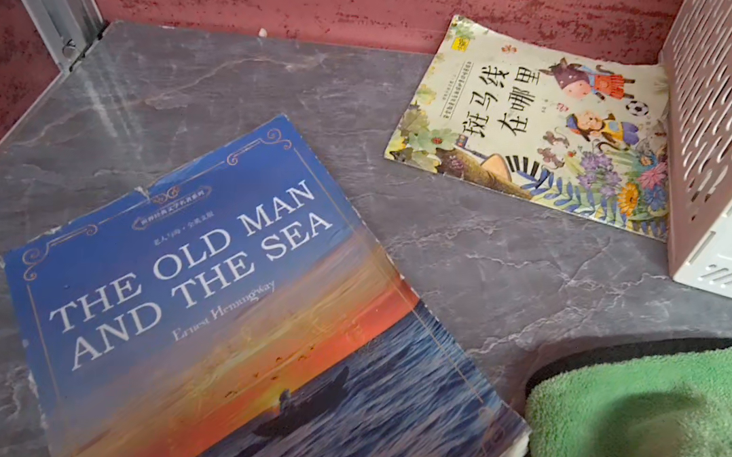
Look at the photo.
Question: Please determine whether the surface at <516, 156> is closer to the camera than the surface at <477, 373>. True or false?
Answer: false

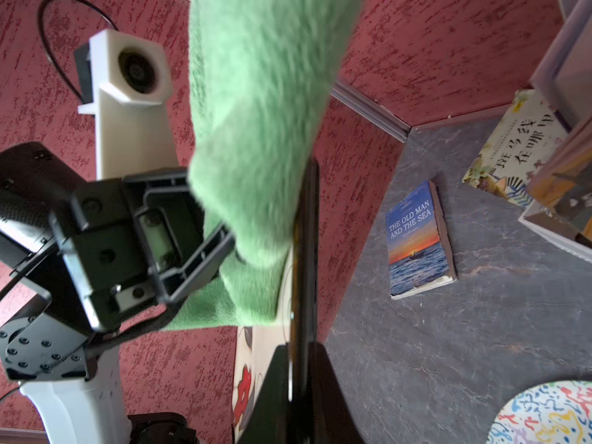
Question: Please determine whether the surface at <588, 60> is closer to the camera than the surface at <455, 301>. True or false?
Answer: true

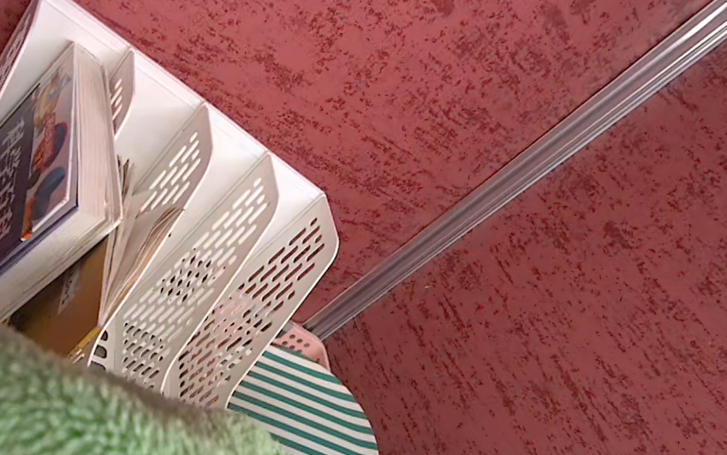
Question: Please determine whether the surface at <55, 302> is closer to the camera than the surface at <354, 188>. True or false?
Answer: true

